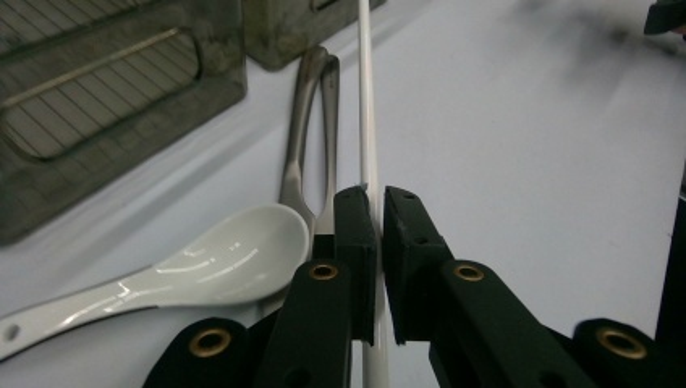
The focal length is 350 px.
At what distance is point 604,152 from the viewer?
0.828 feet

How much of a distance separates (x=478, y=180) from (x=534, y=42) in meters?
0.183

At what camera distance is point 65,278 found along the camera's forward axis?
0.155 m

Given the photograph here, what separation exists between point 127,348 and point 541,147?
0.267 m

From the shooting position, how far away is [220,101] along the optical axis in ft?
0.684

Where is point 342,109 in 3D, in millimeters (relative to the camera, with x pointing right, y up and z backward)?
(-1, 57, -236)

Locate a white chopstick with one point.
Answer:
(366, 104)

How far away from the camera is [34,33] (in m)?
0.225

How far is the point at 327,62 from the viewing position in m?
0.252

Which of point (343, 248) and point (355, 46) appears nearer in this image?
point (343, 248)

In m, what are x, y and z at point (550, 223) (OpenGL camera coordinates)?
(0.126, -0.018, -0.211)

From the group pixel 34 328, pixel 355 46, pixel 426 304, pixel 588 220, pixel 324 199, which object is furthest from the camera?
pixel 355 46

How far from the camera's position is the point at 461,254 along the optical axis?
0.191m

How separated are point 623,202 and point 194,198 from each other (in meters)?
0.266

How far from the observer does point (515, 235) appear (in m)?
0.203

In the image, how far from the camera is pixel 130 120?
16.4 centimetres

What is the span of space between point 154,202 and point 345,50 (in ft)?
0.571

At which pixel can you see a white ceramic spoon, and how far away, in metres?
(235, 256), 0.157 metres

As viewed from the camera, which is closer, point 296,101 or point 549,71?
point 296,101
